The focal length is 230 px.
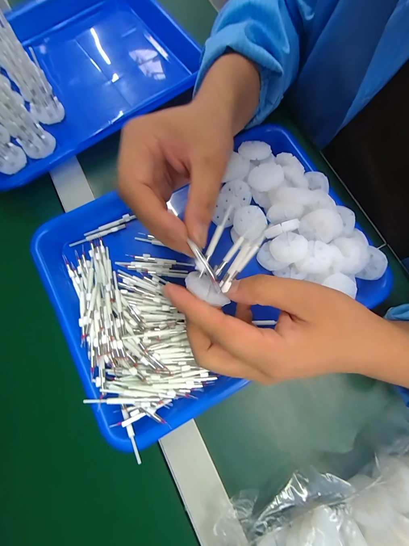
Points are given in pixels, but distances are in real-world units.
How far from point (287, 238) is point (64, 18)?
1.563ft

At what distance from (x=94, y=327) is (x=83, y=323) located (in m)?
0.012

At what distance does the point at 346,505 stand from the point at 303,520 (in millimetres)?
40

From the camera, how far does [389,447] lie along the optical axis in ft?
0.730

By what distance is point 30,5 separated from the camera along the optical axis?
0.322 m

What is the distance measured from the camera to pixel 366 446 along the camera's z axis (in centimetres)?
23.1

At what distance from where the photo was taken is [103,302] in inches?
9.64

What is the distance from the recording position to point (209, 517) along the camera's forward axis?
21.2 cm

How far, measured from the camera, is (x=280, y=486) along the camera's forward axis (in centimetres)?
21.5

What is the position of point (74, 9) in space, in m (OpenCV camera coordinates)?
(-0.198, -0.403, 0.348)

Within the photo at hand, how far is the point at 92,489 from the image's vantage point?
1.547 feet

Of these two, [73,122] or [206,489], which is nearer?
[206,489]

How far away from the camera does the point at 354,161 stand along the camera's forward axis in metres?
0.288

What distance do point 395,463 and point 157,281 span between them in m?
0.287

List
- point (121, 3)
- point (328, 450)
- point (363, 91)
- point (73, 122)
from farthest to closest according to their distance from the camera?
point (121, 3)
point (73, 122)
point (328, 450)
point (363, 91)

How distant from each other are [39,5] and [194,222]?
0.450 meters

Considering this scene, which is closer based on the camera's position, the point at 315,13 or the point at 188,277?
the point at 188,277

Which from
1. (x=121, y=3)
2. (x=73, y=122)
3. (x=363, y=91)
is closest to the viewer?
(x=363, y=91)

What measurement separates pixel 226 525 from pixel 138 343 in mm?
179

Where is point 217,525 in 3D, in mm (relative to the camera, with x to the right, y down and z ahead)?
(12, 225, 204)

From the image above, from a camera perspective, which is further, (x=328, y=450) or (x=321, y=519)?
(x=328, y=450)

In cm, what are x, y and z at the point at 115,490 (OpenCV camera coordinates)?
(-18.7, 45.7, 48.1)

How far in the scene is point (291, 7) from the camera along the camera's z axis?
0.239 metres
